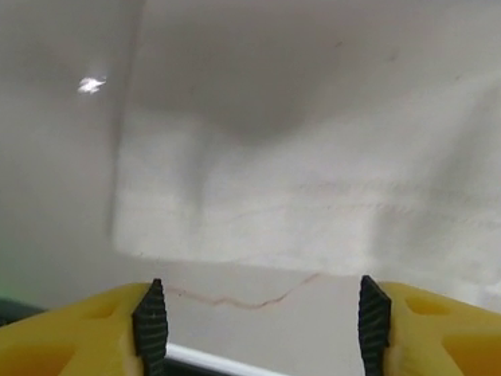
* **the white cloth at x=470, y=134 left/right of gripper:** Right.
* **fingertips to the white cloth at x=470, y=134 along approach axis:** 0.051 m.
